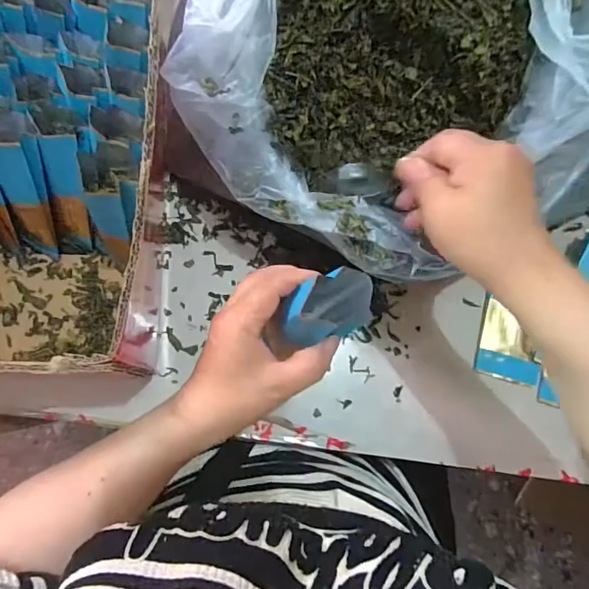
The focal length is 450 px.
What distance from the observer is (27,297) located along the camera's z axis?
38.6 centimetres

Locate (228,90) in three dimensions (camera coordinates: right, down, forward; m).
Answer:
(-0.050, -0.148, 0.320)

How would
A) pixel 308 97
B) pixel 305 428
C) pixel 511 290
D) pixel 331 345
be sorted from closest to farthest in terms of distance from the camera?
pixel 511 290 < pixel 331 345 < pixel 308 97 < pixel 305 428

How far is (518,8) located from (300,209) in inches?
8.08

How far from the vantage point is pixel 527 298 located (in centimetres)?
27.1

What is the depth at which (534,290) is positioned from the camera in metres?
0.27

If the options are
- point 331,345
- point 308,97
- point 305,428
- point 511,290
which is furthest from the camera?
point 305,428

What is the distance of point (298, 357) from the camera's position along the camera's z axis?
30.4cm

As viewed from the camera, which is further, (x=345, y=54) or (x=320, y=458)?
(x=320, y=458)

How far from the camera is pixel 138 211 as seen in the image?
0.935ft

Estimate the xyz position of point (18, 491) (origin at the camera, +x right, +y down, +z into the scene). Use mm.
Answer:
(-186, 130, 288)

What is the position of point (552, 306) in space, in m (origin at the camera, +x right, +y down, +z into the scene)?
(0.138, 0.006, 0.267)

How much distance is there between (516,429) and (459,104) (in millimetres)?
277

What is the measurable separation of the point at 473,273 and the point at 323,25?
21.3cm

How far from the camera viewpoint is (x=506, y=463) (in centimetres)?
42.1

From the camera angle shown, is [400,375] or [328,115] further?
[400,375]

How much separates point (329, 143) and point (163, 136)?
175 millimetres

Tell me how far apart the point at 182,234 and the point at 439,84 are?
0.834 ft

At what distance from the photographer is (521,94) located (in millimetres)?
359

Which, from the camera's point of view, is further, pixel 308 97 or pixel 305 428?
pixel 305 428

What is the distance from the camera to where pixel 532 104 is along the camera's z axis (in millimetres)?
356

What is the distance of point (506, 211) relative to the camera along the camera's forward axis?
0.872ft

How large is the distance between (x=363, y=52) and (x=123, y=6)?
0.20m
